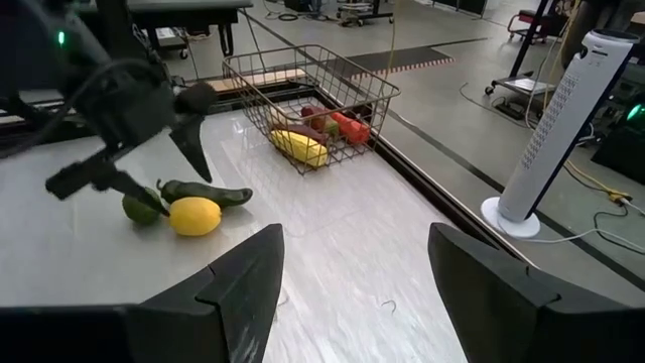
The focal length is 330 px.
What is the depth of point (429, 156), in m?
2.111
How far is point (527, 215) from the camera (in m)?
1.649
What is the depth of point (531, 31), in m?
2.938
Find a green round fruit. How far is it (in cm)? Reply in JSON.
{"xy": [139, 212], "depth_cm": 43.5}
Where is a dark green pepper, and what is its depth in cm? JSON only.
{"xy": [177, 190], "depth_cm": 45.8}
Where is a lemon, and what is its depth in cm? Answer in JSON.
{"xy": [196, 212], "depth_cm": 42.0}
